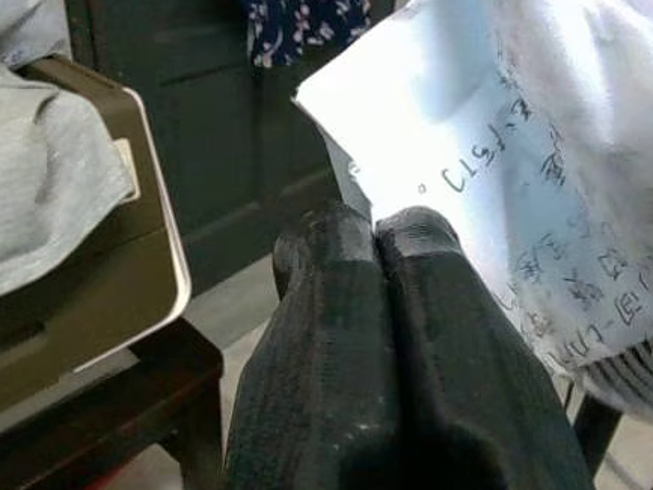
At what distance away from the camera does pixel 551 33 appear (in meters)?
0.09

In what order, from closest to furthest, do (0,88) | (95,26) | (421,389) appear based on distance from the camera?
(421,389)
(0,88)
(95,26)

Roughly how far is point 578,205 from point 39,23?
53.2cm

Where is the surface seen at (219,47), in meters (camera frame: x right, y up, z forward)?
(-0.188, 0.347, 1.053)

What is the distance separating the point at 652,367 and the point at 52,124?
43.9 centimetres

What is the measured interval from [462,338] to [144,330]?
18.76 inches

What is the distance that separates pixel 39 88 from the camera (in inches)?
16.90

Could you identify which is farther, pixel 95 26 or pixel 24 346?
pixel 95 26

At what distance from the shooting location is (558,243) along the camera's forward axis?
11.7 cm

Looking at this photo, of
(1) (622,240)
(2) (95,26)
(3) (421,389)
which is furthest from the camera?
(2) (95,26)

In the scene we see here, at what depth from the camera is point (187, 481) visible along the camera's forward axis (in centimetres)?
72.2

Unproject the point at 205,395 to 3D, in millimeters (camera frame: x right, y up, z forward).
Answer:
(-123, -154, 634)

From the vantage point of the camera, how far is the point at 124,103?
1.522 ft

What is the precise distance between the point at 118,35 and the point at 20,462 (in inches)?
25.00

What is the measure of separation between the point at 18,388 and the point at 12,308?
0.07 meters

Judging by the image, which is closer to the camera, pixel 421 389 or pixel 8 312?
pixel 421 389

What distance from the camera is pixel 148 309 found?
50.5 cm

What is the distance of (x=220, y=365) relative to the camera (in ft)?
2.06

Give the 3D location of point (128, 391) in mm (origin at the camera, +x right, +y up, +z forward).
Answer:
(-187, -138, 587)

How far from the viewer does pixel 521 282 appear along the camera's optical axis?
0.12 metres

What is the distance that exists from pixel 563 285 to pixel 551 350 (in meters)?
0.01

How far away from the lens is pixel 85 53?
0.88 meters

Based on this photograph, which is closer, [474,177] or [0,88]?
[474,177]
